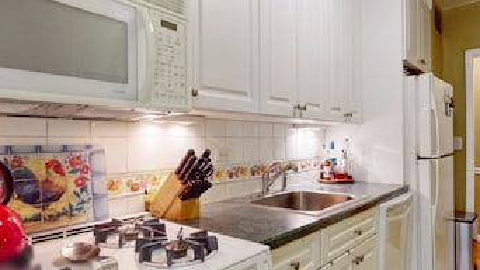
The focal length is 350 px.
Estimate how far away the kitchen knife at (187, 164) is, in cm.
140.6
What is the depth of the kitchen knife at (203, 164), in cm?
140.6
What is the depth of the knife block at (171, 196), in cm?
142.1
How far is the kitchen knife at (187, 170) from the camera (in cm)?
139.5
